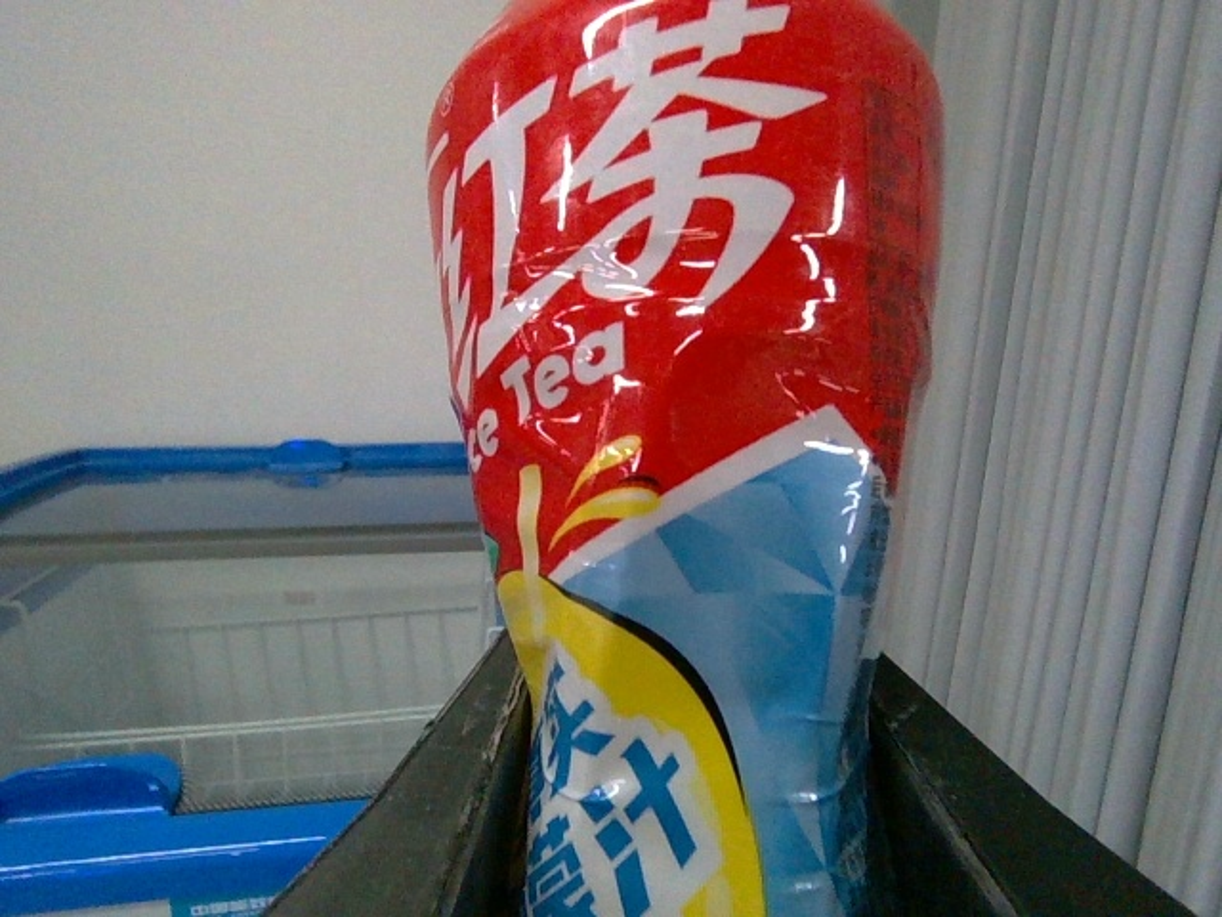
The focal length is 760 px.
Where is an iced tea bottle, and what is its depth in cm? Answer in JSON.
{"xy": [697, 383], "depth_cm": 6.6}
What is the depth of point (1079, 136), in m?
0.56
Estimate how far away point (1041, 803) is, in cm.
6.7
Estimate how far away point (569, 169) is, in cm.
7.3
